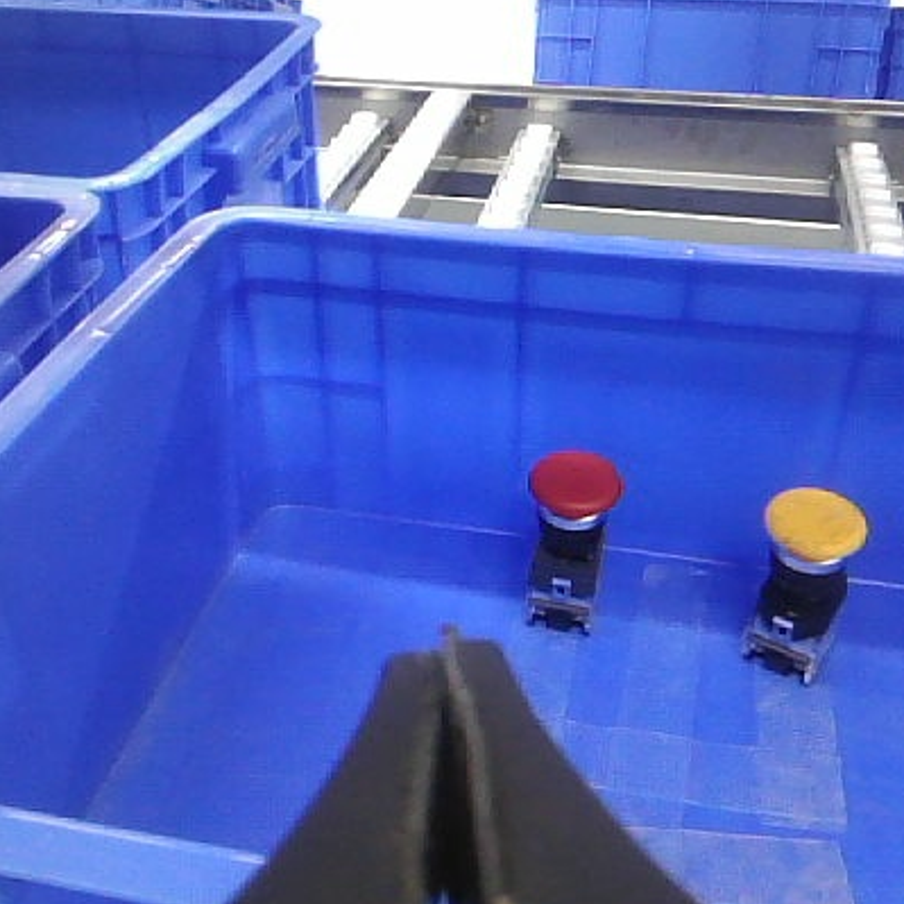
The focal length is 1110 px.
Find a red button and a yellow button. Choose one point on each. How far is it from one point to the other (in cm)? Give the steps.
Red button: pixel (574, 481), depth ≈ 44.8 cm
Yellow button: pixel (816, 522), depth ≈ 42.4 cm
Gap across the image ≈ 9.0 cm
Depth gap = 44.8 - 42.4 = 2.4 cm
Straight-line distance = √(gap across the image² + depth gap²) = √(9.0² + 2.4²) = 9.3 cm
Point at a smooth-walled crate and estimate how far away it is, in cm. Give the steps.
Location: (615, 28)
Opposite edges: (539, 27), (883, 38)
Apparent size = √((883 - 539)² + (38 - 27)²) = 344 px
True size ≈ 34.3 cm
Depth = focal length × true size / apparent size = 1110 × 34.3 / 344 = 110.7 cm
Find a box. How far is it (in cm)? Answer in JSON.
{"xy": [121, 628], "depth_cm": 41.7}
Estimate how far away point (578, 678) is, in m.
0.463
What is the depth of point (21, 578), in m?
0.348
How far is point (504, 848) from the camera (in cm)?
7.8
